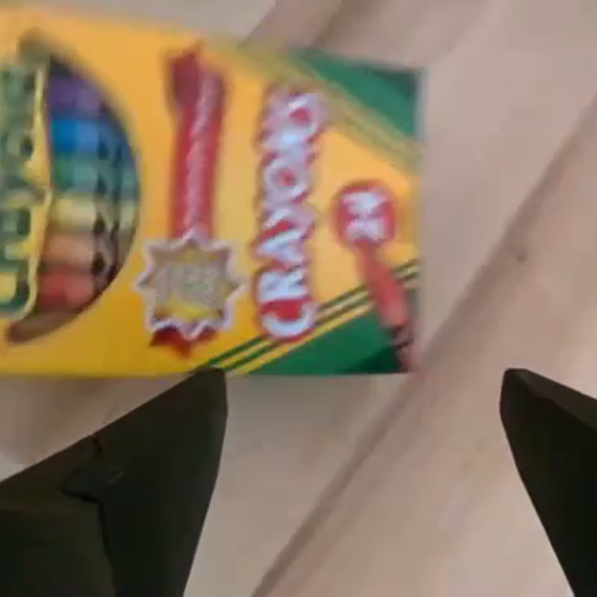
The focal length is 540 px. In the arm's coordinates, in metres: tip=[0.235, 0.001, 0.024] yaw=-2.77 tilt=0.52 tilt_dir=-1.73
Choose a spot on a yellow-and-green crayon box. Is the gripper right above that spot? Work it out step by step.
Yellow-and-green crayon box: pixel (184, 213)
Where the gripper would land: (318, 386)
Offset right in the picture ≈ -0.037 m
Offset up in the picture ≈ 0.037 m
Picture right, in the arm's axes = (cos(yaw), sin(yaw)) = (cos(-2.77), sin(-2.77)) = (-0.932, -0.363)
Picture up, in the arm's axes = (-sin(yaw), cos(yaw)) = (0.363, -0.932)
Move = offset right × picture right + offset up × picture up = -0.037 × (-0.932, -0.363) + 0.037 × (0.363, -0.932) = (0.048, -0.021) m
New position = tip + move = (0.235, 0.001) + (0.048, -0.021) = (0.283, -0.020) m
Distance to move = √(0.048² + (-0.021)²) = 0.052 m
Lined up (within 0.02 m)? 0.052 ≥ 0.02, so no
